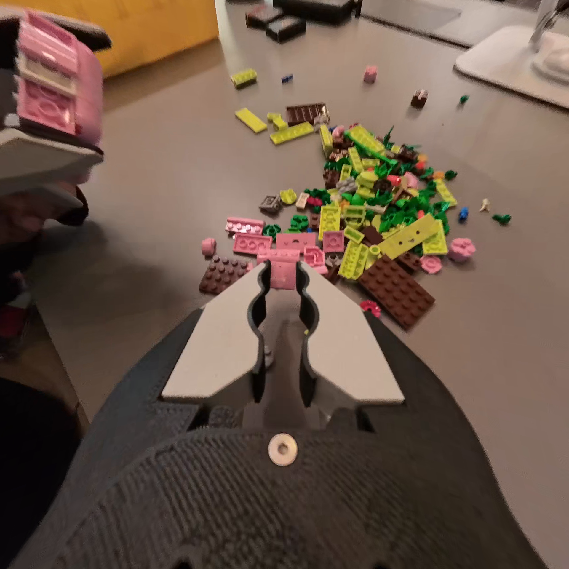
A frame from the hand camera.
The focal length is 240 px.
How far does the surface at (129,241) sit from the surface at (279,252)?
14.6 cm.
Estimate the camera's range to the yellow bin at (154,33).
33.6 cm.
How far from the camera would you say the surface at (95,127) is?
9.9 cm.
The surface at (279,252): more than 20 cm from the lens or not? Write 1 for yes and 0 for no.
0
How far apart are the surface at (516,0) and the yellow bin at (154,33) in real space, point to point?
354.2 cm.
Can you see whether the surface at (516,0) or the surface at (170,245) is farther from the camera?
The surface at (516,0).
